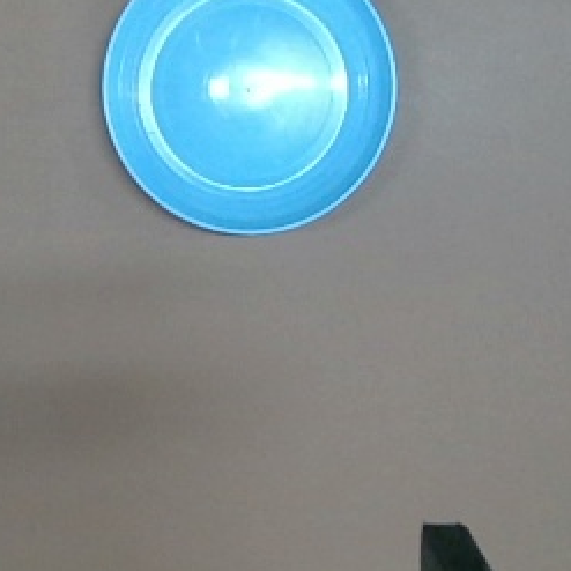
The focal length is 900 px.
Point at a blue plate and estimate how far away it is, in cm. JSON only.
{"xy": [248, 72], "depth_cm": 61.9}
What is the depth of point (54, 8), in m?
0.626
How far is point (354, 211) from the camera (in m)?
0.632
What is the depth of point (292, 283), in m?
0.635
